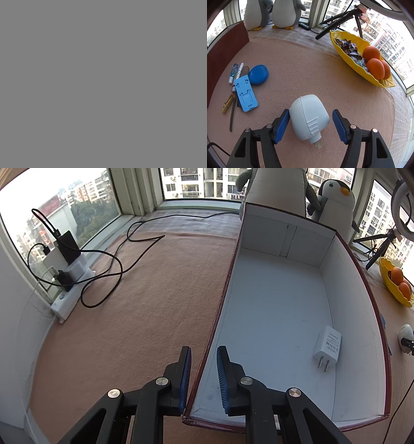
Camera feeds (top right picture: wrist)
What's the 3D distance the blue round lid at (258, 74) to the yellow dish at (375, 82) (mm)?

About 280 mm.

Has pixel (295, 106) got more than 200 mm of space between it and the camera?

No.

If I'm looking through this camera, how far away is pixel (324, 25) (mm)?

About 276 mm.

